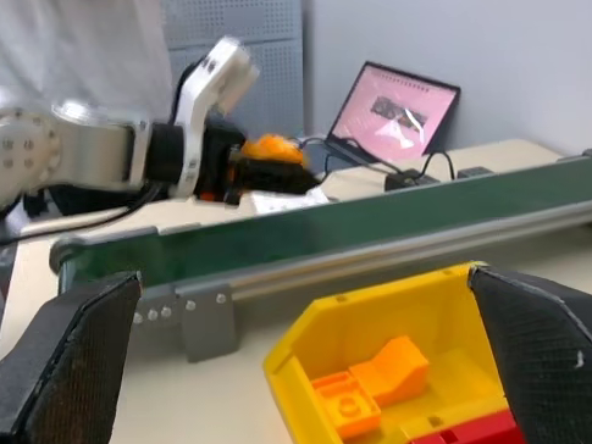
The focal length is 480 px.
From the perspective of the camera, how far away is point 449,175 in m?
0.711

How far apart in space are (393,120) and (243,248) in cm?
75.2

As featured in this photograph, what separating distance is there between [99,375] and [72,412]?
10 mm

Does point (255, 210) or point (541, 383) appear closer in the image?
point (541, 383)

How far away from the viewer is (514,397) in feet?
0.290

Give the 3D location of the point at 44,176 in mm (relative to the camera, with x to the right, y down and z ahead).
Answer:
(-166, -30, 307)

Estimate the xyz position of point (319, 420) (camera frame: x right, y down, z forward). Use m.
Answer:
(0.013, 0.115, 0.276)

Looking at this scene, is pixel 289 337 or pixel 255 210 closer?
pixel 289 337

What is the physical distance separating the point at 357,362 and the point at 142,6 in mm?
783

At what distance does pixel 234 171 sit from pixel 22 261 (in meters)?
0.316

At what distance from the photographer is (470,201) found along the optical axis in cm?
45.0

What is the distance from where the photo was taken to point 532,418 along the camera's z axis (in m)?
0.083

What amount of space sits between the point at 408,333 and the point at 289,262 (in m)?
0.101

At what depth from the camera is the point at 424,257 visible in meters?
0.410

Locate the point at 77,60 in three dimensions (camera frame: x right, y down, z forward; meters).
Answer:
(-0.390, -0.289, 0.839)

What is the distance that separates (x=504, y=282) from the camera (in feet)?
0.307

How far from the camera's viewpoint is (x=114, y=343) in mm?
82

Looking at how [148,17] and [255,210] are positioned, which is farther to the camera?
[148,17]

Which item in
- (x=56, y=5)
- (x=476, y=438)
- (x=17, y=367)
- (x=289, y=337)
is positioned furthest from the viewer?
(x=56, y=5)

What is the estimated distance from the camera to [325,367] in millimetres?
336

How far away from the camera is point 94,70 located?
852mm

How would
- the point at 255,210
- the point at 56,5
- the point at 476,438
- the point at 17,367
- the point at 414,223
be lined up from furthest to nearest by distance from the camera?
the point at 56,5
the point at 255,210
the point at 414,223
the point at 476,438
the point at 17,367
